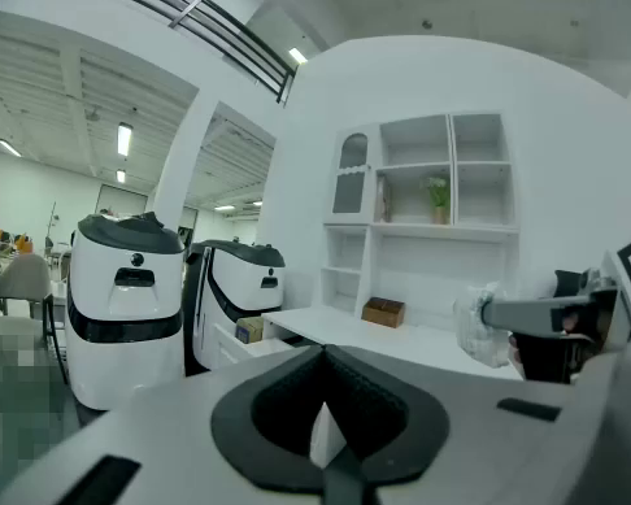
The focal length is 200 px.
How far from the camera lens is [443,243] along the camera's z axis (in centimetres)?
96.0

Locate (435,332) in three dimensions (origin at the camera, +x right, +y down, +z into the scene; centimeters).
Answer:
(60.6, 41.0, 85.2)

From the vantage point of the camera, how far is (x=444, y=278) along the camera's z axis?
36.62 inches

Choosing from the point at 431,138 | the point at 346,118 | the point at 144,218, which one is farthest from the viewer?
the point at 346,118

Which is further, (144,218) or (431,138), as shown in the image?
(431,138)

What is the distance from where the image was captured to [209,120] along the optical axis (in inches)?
56.25

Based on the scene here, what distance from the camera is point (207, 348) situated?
108.2cm

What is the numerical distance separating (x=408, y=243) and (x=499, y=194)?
59.2 cm

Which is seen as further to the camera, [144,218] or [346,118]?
[346,118]

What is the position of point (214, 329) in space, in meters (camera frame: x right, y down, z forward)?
(-0.376, 0.284, 0.659)

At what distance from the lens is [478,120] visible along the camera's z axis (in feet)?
2.358

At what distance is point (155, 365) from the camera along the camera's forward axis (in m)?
0.674

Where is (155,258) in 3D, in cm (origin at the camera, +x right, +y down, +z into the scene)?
(-68.7, 2.6, 71.0)

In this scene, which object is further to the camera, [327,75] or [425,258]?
[327,75]

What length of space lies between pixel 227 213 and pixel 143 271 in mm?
4902

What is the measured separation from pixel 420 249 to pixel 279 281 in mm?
953

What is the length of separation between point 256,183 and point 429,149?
370.7 centimetres

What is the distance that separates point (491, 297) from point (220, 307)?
4.055ft

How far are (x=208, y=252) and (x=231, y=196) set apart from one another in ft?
12.474

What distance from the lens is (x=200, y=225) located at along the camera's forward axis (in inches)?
199.80

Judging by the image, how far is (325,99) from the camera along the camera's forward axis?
1681mm

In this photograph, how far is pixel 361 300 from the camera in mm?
989

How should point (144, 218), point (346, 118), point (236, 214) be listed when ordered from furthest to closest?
point (236, 214)
point (346, 118)
point (144, 218)
